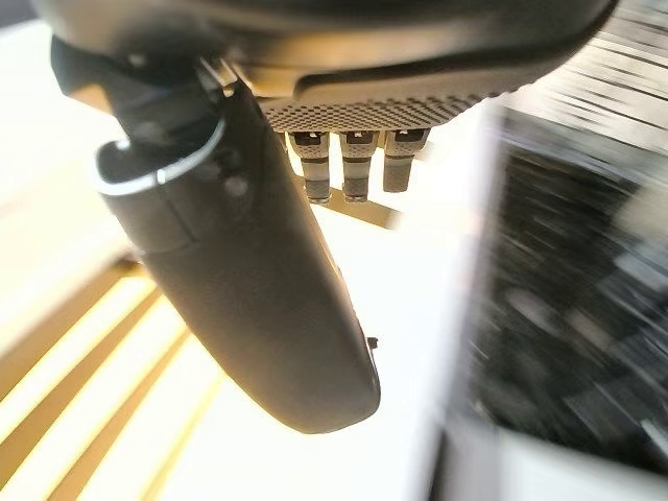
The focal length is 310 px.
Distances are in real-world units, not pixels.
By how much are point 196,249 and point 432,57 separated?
51 mm

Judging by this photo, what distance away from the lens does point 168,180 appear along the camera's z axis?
0.051 meters

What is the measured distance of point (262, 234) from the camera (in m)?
0.060

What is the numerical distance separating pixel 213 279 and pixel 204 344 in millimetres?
21

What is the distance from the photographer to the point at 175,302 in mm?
66

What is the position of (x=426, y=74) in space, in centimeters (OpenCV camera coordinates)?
(1.6, -3.1, 5.2)

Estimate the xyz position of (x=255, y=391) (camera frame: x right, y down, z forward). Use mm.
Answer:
(-20, 33, 80)

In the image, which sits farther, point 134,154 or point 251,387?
point 251,387

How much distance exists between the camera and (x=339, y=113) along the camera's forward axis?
74mm

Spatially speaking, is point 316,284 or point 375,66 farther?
point 316,284

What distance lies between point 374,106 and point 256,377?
6.9 centimetres

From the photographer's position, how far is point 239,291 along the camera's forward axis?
0.064 meters

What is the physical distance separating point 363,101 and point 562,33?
1.35 inches

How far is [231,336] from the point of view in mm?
69

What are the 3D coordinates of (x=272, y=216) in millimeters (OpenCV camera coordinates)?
(-12, -9, 60)

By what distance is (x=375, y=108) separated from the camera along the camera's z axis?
0.070 metres

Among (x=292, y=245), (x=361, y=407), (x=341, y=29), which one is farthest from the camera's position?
(x=361, y=407)

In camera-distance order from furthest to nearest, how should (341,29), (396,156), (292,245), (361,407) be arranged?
(396,156) > (361,407) > (292,245) > (341,29)

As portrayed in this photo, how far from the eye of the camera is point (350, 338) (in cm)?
8.1

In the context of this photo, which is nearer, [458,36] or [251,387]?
[458,36]

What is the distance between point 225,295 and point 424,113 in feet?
0.194

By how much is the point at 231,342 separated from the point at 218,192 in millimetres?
34

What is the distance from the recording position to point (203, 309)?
0.065m
